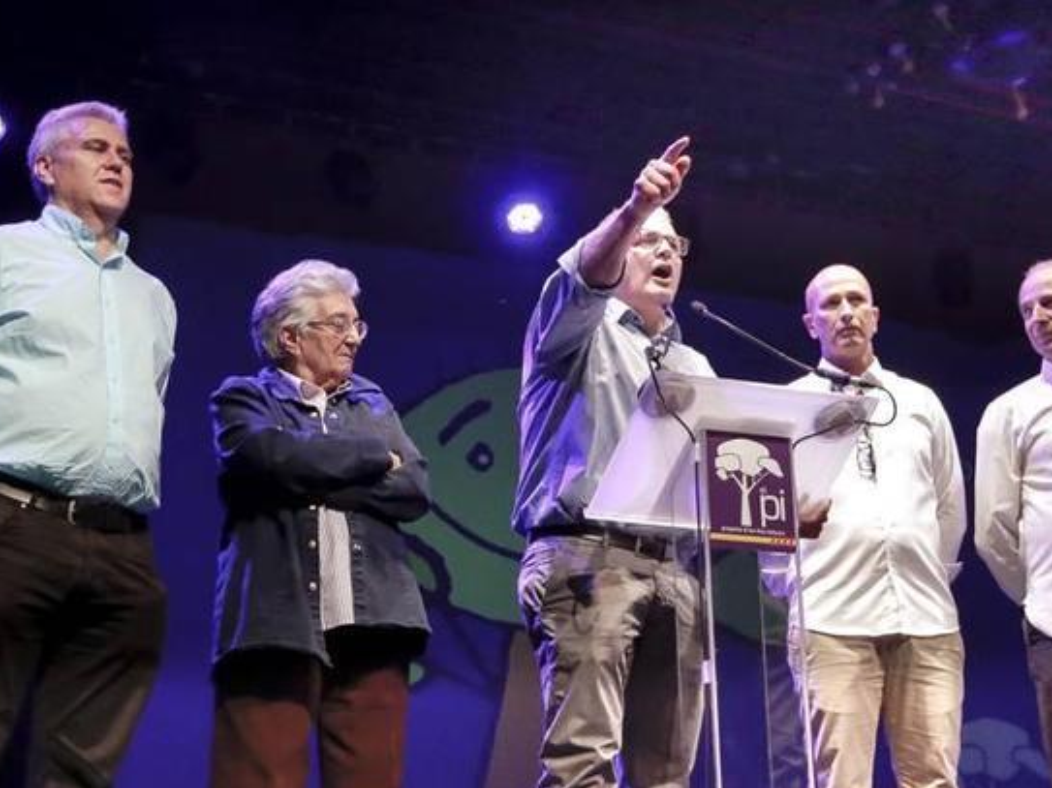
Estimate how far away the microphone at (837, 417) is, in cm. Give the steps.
Edges: (814, 415), (867, 415)
Actual size across the line of sight ≈ 9.2 cm
Size in pixels = 867 - 814 = 53 px
Focal length ≈ 1590 px
Depth = focal length × actual size / size in pixels = 1590 × 9.2 / 53 = 276.0 cm
